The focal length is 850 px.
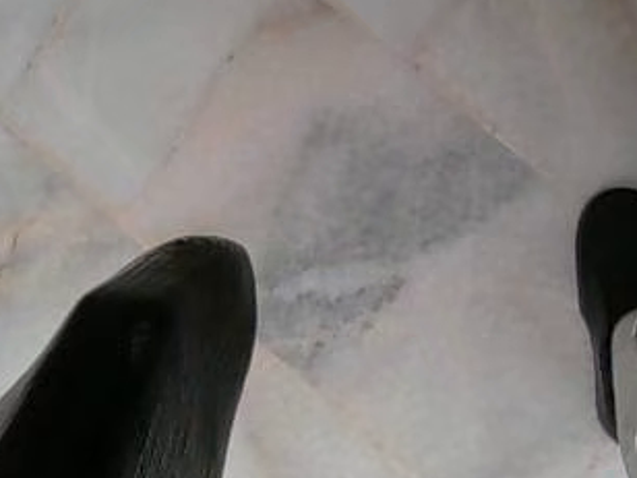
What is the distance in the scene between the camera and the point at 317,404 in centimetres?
68.6

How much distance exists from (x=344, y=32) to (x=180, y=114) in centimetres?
15.1

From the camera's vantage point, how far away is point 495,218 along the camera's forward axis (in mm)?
648

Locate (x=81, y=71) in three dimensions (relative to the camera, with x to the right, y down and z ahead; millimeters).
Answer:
(-195, -140, 722)

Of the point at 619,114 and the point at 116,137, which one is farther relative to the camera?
the point at 116,137

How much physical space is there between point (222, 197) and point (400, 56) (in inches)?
7.23

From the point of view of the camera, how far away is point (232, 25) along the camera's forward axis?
0.689 m

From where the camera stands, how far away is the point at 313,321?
0.685 metres

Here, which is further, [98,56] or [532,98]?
[98,56]

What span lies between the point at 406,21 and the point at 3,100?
349 mm

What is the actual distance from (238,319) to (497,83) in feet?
1.890

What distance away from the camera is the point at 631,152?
621 millimetres

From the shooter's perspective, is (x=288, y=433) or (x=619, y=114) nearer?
(x=619, y=114)

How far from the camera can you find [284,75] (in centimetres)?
68.1

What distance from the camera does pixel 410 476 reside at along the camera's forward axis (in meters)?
0.670

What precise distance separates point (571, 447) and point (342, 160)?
0.288m

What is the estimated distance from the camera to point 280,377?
2.272 ft

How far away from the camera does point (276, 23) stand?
68.0cm

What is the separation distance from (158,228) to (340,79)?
0.194m

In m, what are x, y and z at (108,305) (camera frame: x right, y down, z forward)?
(-0.018, 0.006, 0.078)

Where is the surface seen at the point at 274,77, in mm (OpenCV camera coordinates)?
(-35, -131, 683)
